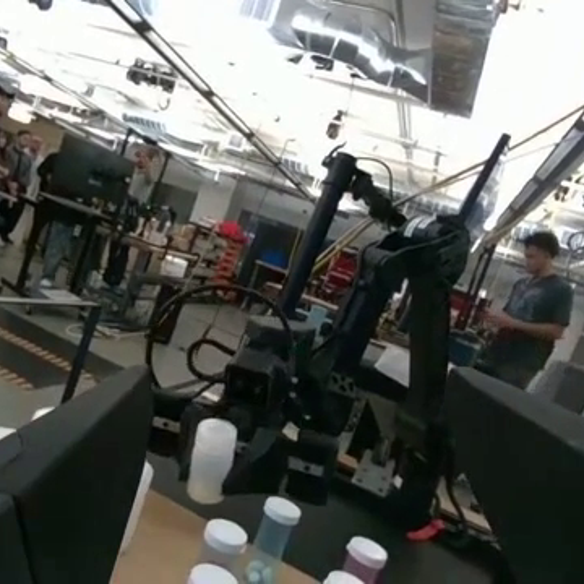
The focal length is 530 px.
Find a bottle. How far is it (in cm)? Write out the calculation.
Location: (211, 461)
Edge pixels: (202, 504), (219, 419)
Size in the image = √((219 - 202)² + (504 - 419)²) = 87 px
Actual size ≈ 6.1 cm
Depth = focal length · actual size / size in the image = 530 · 6.1 / 87 = 37.2 cm
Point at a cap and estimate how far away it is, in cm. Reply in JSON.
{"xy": [279, 510], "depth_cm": 37.6}
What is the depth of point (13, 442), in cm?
7.1
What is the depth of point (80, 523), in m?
0.072
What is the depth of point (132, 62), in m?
4.373
